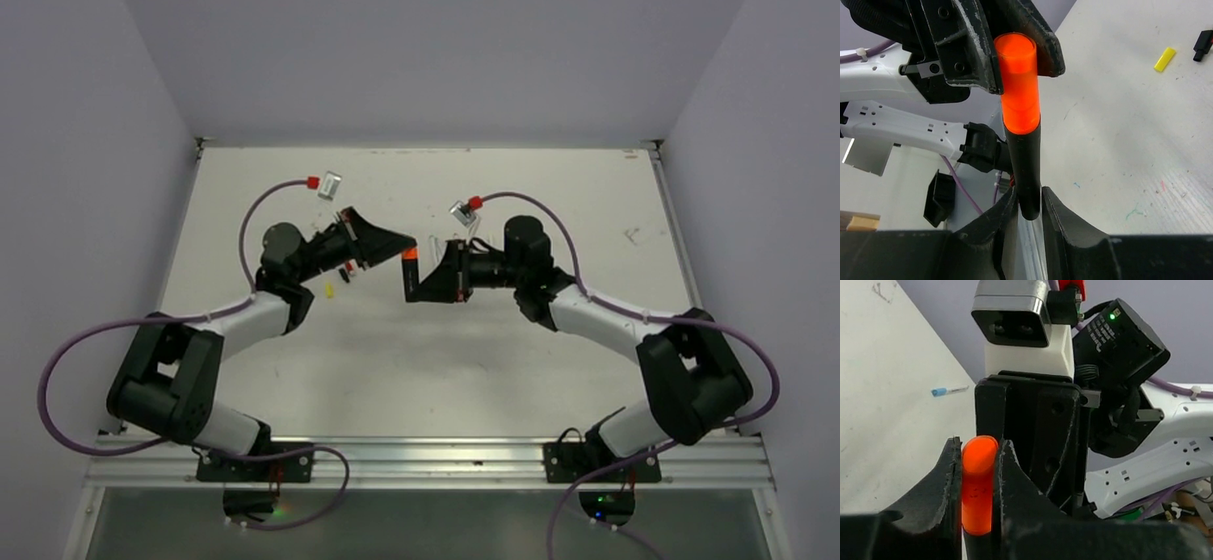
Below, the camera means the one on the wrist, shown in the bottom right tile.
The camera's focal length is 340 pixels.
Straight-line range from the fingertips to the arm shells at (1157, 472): 41.2 cm.
